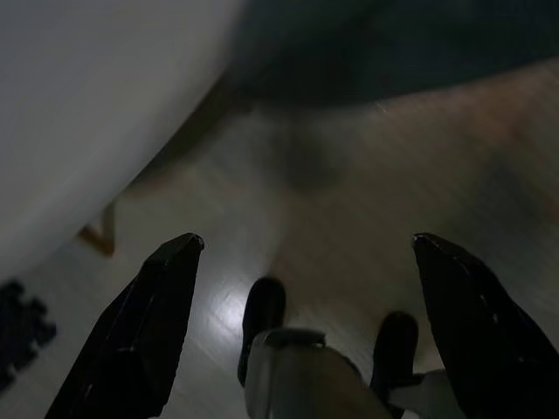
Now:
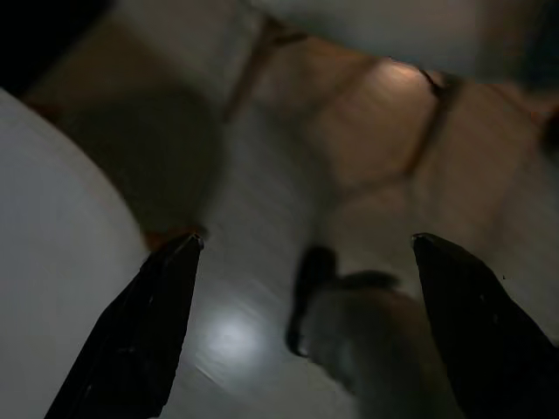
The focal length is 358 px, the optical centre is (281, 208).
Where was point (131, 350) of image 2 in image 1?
on the gripper
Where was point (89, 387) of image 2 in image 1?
on the gripper
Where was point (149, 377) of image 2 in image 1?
on the gripper
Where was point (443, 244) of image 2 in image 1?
on the gripper
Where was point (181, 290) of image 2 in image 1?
on the gripper
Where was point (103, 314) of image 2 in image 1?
on the gripper
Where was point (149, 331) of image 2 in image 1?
on the gripper
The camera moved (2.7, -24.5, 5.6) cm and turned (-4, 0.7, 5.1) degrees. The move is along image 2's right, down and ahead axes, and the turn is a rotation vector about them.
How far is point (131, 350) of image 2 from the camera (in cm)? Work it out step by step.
In image 1: it moves with the camera, so can't triangulate
Depth: about 6.9 cm
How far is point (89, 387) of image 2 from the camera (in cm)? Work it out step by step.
In image 1: it moves with the camera, so can't triangulate
Depth: about 6.2 cm
